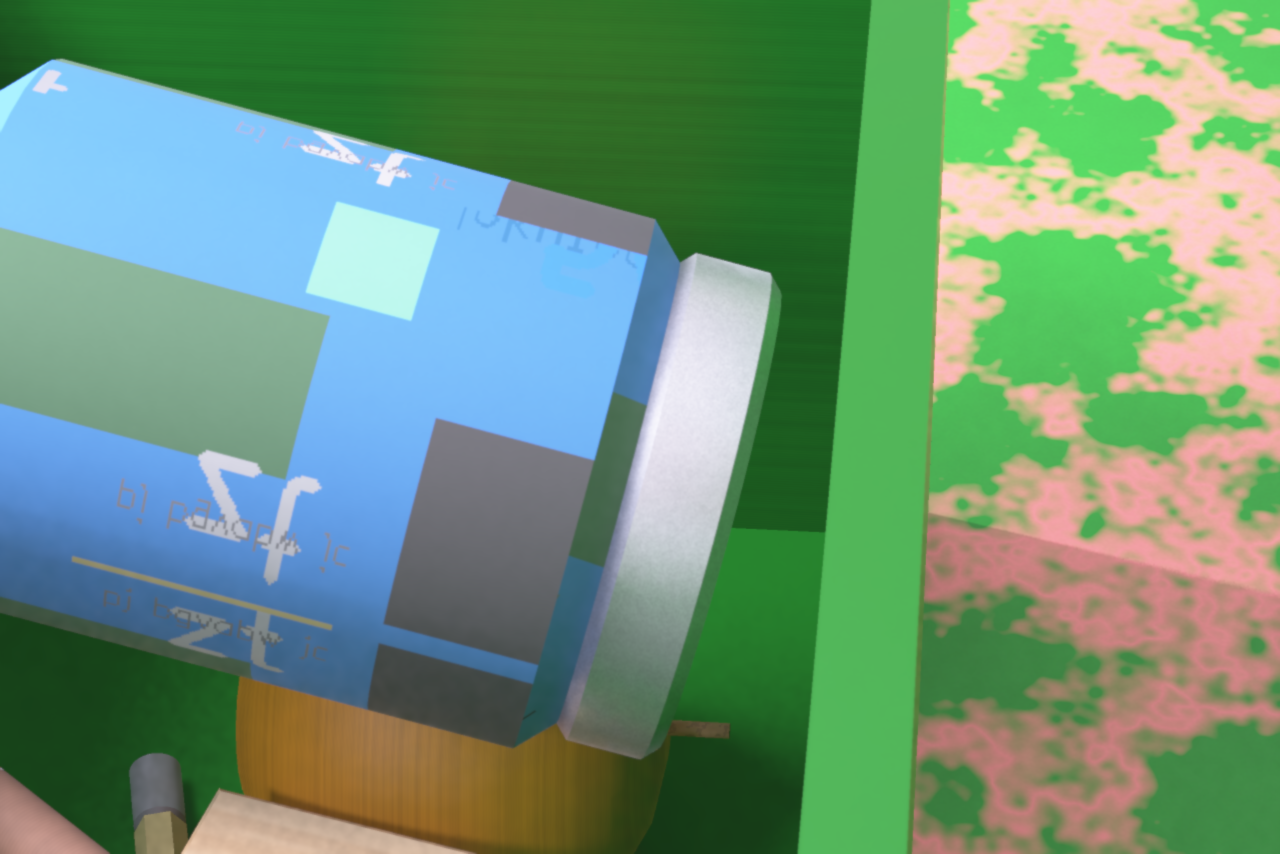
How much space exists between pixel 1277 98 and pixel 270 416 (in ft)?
1.225

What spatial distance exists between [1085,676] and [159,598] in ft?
0.698

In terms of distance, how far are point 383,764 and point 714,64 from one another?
13.8 cm

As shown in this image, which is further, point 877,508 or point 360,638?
point 360,638

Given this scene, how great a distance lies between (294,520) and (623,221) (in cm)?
6.4

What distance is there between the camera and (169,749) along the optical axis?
528 mm

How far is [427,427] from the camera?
14.81 inches

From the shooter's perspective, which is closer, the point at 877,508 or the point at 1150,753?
the point at 877,508

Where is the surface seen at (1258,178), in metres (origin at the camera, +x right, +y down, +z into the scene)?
(0.141, -0.057, 0.658)

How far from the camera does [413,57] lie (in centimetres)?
50.5

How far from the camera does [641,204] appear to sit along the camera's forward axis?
0.520 metres

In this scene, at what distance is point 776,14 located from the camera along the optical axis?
49.1 centimetres

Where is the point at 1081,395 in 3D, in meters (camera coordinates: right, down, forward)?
(0.092, -0.007, 0.601)

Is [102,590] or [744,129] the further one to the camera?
[744,129]

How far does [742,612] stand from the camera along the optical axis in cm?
55.1

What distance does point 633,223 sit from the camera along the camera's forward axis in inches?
15.89

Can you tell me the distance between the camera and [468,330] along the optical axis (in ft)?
1.246

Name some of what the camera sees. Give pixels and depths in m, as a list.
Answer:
- jar (361, 415): 0.376 m
